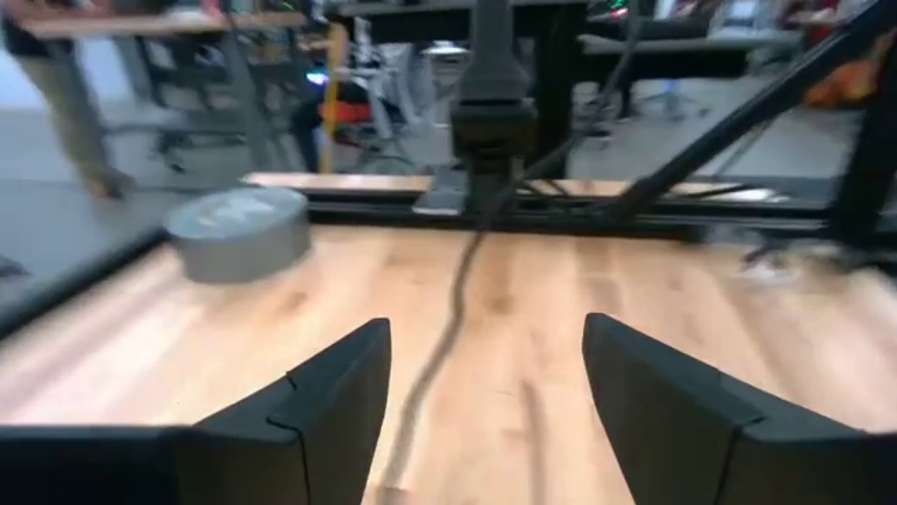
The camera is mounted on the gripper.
Please report the distance between the lens and the grey tape roll.
Answer:
Somewhere near 43.1 centimeters.
Compute the lateral displacement of the grey tape roll from the center of the fingertips.
Answer:
Probably 21.4 centimeters to the left.
